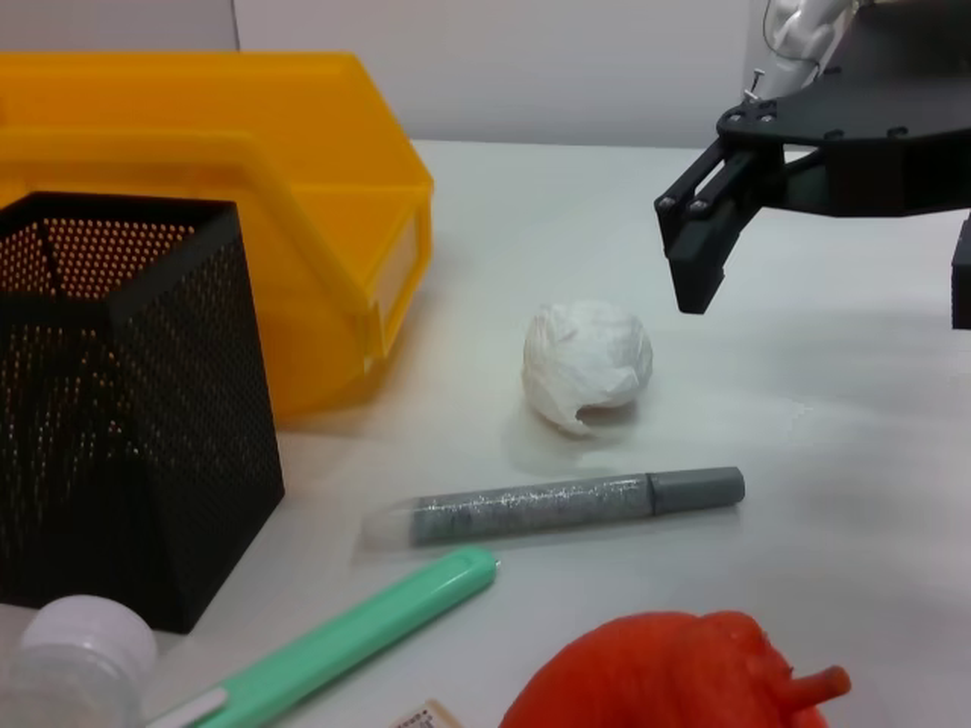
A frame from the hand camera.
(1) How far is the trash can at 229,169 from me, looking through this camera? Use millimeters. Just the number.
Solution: 315
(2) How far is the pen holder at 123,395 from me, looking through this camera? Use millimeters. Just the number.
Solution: 237
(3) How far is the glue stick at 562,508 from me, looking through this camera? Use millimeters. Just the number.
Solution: 308
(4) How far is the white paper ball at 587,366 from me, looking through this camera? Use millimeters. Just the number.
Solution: 345
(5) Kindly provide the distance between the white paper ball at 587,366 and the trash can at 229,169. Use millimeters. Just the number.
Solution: 145
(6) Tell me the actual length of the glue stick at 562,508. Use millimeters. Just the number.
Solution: 129
